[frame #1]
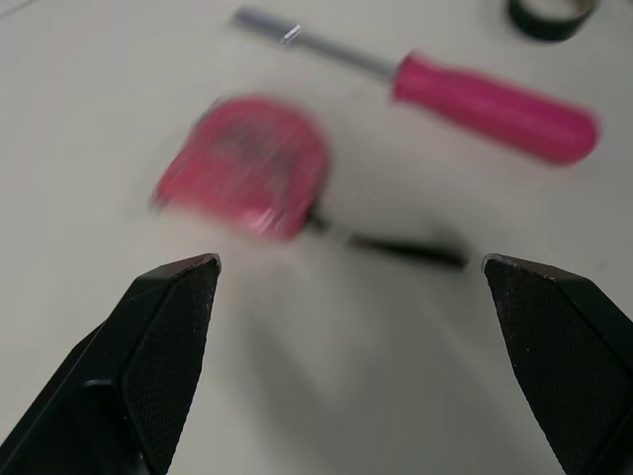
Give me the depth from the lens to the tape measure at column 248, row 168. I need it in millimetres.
around 152 mm

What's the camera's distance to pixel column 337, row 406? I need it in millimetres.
around 129 mm

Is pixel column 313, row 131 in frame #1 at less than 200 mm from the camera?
yes

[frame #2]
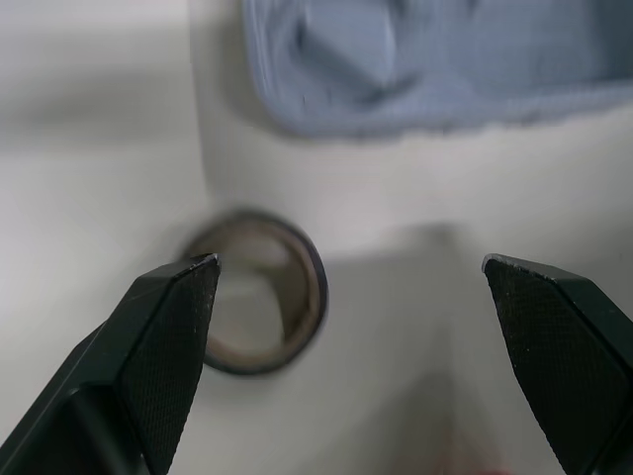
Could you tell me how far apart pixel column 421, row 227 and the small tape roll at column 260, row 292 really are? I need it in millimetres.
around 49 mm

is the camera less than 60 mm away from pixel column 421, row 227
no

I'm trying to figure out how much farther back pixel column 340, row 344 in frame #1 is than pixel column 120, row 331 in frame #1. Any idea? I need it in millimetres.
around 76 mm

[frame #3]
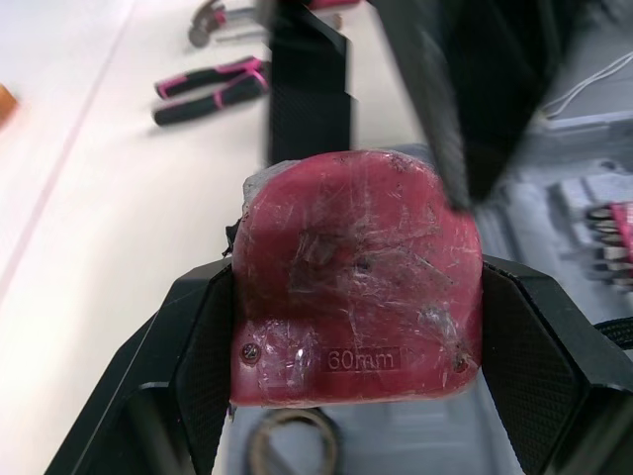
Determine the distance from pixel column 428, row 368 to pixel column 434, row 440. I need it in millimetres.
around 108 mm

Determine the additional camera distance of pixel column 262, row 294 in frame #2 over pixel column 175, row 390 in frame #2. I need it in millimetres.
around 30 mm

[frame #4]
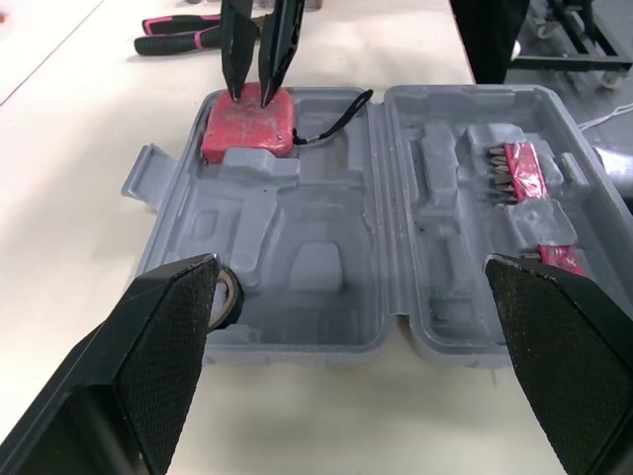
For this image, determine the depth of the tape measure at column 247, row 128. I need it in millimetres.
around 255 mm

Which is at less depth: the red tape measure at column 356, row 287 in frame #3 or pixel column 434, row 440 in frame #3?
the red tape measure at column 356, row 287 in frame #3

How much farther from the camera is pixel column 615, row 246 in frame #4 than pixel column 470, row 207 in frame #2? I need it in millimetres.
85 mm

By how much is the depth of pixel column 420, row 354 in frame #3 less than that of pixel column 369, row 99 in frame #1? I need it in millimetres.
95 mm

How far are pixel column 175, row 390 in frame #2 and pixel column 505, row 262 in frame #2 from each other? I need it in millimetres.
around 79 mm

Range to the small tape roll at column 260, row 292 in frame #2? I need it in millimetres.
around 103 mm

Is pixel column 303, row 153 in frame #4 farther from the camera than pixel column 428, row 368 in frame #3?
yes

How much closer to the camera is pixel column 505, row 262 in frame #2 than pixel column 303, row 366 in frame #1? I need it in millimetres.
41 mm

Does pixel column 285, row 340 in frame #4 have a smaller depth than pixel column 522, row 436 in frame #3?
no

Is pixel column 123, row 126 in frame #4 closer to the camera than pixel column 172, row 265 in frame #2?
no

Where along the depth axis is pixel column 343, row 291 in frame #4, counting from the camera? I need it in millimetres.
around 193 mm

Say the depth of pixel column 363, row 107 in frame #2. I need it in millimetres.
around 103 mm

